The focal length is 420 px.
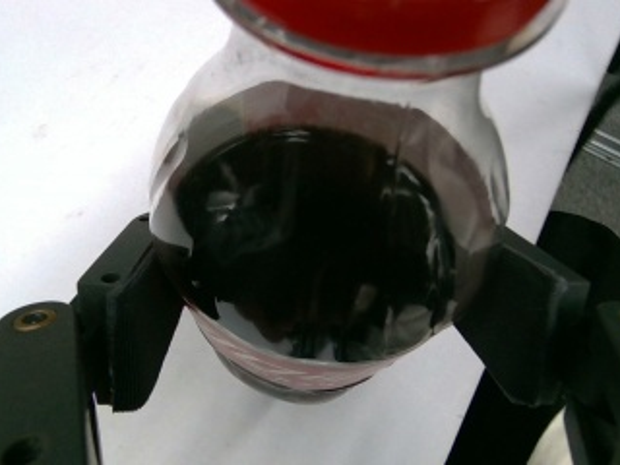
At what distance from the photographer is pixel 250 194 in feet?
0.229

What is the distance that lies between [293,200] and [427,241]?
0.95 inches

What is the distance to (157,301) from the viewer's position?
8.7 centimetres

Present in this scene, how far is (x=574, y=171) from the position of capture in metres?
1.035

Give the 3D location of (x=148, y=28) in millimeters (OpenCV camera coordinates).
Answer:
(-113, -142, 284)

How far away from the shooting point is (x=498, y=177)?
214 millimetres

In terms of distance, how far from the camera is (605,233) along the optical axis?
0.336 metres

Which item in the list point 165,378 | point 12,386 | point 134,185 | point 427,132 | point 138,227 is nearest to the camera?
point 12,386

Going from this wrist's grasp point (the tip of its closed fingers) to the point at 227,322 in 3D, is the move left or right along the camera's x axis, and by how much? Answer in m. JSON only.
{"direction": "left", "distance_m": 0.018}

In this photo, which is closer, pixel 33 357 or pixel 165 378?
pixel 33 357

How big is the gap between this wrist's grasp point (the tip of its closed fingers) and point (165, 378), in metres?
0.124

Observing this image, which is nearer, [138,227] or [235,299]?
[235,299]

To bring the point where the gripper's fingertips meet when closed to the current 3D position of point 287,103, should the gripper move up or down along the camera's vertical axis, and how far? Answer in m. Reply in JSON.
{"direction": "up", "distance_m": 0.023}

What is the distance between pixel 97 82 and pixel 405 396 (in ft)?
0.845

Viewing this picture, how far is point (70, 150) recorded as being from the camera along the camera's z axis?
0.238 meters

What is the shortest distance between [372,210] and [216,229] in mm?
27

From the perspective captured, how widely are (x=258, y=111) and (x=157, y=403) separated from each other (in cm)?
16.4

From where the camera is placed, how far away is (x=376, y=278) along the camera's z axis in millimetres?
72

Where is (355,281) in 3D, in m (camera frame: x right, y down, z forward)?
(0.008, 0.008, 0.072)

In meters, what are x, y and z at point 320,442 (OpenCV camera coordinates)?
(0.004, 0.093, 0.187)

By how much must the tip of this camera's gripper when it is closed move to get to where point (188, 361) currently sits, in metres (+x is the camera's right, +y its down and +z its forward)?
(-0.060, 0.059, 0.083)

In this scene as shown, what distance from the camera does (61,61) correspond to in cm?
26.5

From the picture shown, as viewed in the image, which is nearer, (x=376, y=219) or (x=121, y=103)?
(x=376, y=219)

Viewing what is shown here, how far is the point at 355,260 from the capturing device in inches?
2.79

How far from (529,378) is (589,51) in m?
0.313

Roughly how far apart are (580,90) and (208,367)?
29.3 cm

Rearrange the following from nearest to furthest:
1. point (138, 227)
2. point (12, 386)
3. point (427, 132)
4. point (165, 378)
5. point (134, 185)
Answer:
point (12, 386)
point (427, 132)
point (138, 227)
point (165, 378)
point (134, 185)
